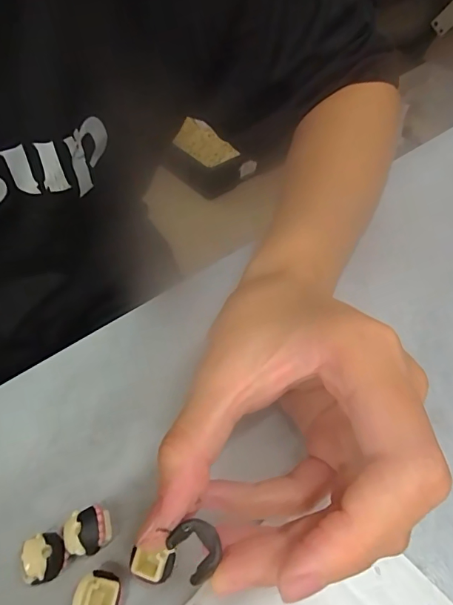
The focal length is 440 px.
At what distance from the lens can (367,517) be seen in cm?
9.8

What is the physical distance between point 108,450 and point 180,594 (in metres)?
0.065

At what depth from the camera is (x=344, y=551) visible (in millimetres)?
97

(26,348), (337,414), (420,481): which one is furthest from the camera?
(26,348)

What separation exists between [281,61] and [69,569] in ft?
0.933

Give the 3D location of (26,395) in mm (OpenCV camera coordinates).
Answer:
(-96, 45, 212)

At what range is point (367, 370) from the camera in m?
0.119

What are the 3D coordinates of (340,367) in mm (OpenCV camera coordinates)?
(32, 19, 126)

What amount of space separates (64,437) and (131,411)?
3.1cm

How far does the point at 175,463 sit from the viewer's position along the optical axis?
0.419ft

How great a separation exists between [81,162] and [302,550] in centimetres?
24.6

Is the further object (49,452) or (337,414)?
(49,452)

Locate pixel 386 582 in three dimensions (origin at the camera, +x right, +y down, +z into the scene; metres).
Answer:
(0.059, 0.102, 0.161)

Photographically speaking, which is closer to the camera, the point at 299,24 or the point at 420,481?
the point at 420,481

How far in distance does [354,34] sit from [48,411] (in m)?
0.284

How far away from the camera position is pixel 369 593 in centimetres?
15.9

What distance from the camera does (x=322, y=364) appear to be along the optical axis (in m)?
0.132

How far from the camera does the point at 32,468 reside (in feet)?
0.624

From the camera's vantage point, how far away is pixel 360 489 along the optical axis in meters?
0.101

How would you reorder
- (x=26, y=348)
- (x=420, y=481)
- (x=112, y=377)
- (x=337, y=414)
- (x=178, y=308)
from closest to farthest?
(x=420, y=481) → (x=337, y=414) → (x=112, y=377) → (x=178, y=308) → (x=26, y=348)

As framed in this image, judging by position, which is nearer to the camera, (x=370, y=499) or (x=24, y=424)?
(x=370, y=499)

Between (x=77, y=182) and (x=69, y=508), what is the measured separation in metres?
0.186

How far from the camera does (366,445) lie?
110 millimetres
